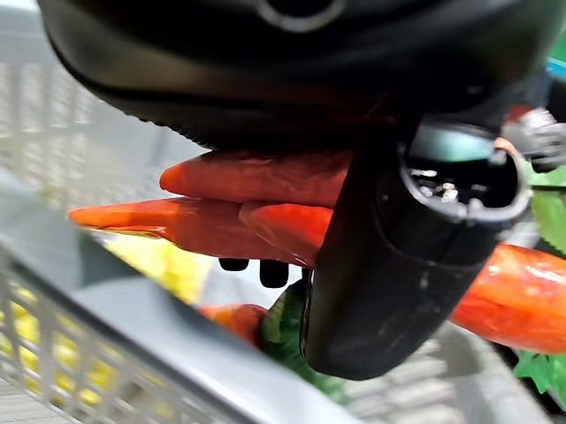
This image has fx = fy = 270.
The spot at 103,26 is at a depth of 43mm.
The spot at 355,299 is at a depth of 69mm.
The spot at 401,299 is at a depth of 65mm.
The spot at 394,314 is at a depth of 68mm.
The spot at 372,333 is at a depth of 74mm.
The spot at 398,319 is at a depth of 69mm.
